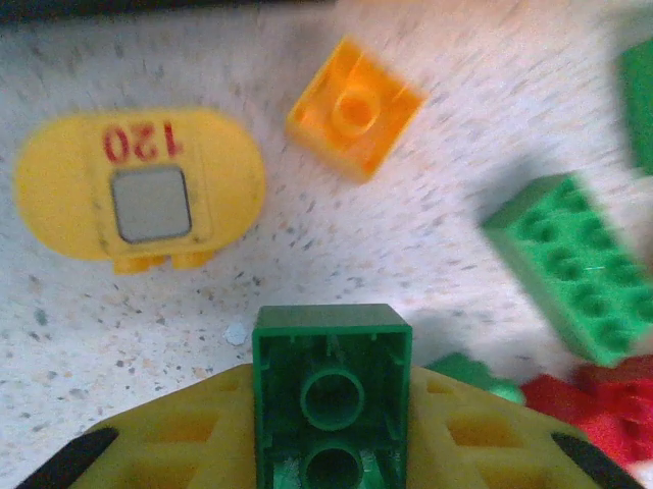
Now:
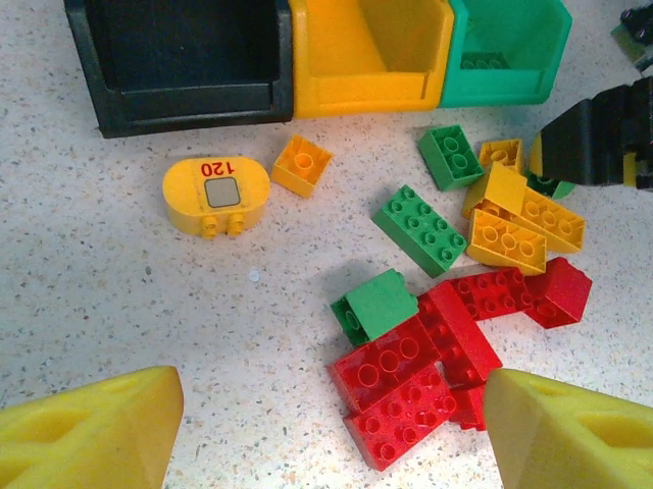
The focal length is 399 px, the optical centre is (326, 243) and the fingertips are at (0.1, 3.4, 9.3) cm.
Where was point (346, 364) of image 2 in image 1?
out of view
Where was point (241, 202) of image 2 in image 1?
[193, 230]
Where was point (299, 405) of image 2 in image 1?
out of view
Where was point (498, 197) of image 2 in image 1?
out of view
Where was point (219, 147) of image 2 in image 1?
[185, 50]
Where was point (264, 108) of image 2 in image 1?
out of view
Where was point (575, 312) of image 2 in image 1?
out of view
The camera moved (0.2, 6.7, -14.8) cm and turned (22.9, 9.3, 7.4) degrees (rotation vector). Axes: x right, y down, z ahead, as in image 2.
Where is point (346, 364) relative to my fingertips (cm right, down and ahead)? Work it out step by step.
In image 1: out of view, so can't triangulate
Estimated depth ≈ 23.6 cm
Right of the camera = (x − centre x) × depth ÷ focal length = (346 − 326) × 23.6 ÷ 399 = 1.2 cm
Down from the camera = (y − centre y) × depth ÷ focal length = (364 − 243) × 23.6 ÷ 399 = 7.2 cm
From the fingertips = (right, down, depth) − fingertips = (1.2, 7.2, 23.6) − (0.1, 3.4, 9.3) = (1.1, 3.8, 14.3) cm
Between the fingers? no
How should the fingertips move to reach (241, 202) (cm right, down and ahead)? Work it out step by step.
In image 1: (193, 230)
Lens distortion: small
Without the rotation = (193, 230) rotated by (-22.9, -9.3, -7.4) degrees = (111, 428)
Disparity in y = 428 − 202 = 226 px
Pixels from centre = 428 − 243 = 185 px
Depth = (focal length × move down − pixels from centre × move ahead) ÷ disparity = (399 × 6.7 − 185 × (-14.8)) ÷ 226 = (2673.3 − (-2738)) ÷ 226 = 5411.3 ÷ 226 = 23.9 cm
Right of the camera = (x − centre x) × depth ÷ focal length = (241 − 326) × 23.9 ÷ 399 = -5.1 cm
Down from the camera = (y − centre y) × depth ÷ focal length = (202 − 243) × 23.9 ÷ 399 = -2.5 cm
From the fingertips = (right, down, depth) − fingertips = (-5.1, -2.5, 23.9) − (0.1, 3.4, 9.3) = (-5.2, -5.9, 14.6) cm
Between the fingers? no
